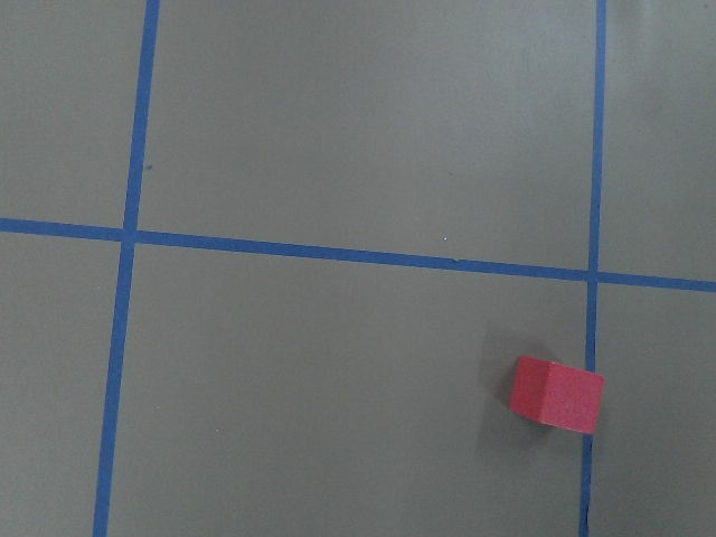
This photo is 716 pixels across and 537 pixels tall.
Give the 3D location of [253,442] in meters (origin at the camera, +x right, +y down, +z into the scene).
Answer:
(-0.083, 0.136, 0.412)

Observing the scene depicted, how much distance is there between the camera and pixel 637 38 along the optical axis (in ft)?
1.644

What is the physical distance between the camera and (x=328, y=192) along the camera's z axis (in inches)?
17.11

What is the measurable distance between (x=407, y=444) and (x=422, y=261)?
0.510ft

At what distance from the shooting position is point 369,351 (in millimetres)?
434

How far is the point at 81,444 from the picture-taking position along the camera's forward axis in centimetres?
38.8

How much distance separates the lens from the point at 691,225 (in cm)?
50.2

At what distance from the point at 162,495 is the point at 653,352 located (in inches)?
17.59

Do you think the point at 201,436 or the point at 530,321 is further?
the point at 530,321

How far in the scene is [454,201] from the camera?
456 mm

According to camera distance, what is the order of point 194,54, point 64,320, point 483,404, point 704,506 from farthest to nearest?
point 704,506 → point 483,404 → point 194,54 → point 64,320

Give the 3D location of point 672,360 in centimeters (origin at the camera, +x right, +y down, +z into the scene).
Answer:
(29.8, 8.5, 49.1)

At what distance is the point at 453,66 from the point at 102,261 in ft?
1.106

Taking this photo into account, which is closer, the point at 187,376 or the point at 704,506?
the point at 187,376

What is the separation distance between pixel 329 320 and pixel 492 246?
159 millimetres

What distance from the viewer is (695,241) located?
1.647ft

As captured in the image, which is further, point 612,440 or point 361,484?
point 612,440

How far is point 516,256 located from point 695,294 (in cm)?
19.0

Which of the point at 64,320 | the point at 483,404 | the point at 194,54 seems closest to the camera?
the point at 64,320

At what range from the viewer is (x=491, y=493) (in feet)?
1.471

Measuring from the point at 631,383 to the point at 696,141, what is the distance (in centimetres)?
24.6

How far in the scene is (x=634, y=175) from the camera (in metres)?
0.493

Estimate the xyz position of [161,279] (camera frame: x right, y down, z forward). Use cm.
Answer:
(-15.3, 0.7, 40.5)
